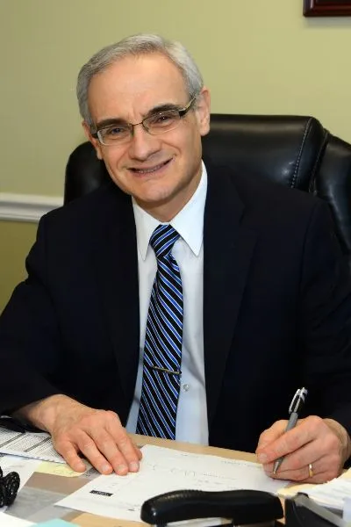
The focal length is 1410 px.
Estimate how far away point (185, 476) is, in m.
1.462
